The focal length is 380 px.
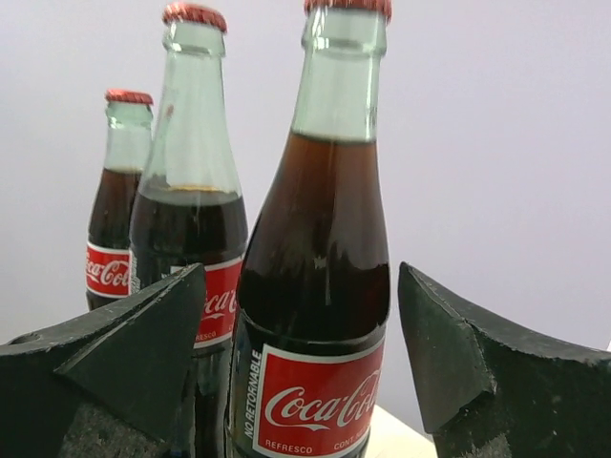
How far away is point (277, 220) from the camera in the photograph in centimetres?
12.7

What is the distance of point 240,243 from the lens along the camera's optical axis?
194 millimetres

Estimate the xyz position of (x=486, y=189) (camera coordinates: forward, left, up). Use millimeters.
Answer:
(446, -207, 45)

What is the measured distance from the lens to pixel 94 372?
3.00 inches

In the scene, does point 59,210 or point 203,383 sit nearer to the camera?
point 203,383

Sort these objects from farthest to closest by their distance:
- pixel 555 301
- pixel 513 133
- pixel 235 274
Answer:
pixel 555 301, pixel 513 133, pixel 235 274

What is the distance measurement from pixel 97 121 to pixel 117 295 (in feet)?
1.269

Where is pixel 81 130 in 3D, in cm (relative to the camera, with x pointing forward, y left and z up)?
(54.3, 33.7, 14.2)

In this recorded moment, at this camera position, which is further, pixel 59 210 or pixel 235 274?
pixel 59 210

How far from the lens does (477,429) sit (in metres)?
0.075

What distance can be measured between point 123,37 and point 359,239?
52.8 cm

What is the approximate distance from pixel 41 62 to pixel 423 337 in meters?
0.650

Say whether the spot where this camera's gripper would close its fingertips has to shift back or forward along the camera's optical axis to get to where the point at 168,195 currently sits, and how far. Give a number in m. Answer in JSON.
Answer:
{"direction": "forward", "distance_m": 0.029}

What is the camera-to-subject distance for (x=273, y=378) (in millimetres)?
128

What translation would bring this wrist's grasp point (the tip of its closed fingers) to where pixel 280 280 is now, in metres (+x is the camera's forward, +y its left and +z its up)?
(-0.025, 0.005, 0.001)

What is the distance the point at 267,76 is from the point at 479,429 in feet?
1.534

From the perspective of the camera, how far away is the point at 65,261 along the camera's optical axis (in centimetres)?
60.5

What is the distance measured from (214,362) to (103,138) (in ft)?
1.529

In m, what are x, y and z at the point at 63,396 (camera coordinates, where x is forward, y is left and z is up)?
(0.067, 0.045, -0.031)

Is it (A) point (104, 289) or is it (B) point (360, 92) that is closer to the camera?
(B) point (360, 92)

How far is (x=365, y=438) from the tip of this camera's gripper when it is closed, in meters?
0.072

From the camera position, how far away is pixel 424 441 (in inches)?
12.02

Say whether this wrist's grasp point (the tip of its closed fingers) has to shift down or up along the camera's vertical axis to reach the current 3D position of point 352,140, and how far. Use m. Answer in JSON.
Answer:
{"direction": "up", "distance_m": 0.047}

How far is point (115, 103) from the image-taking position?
0.236 meters

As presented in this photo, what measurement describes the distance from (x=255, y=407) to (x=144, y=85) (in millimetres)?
501

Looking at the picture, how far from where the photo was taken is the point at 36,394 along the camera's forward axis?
0.061 metres

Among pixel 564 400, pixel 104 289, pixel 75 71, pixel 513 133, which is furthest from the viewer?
pixel 75 71
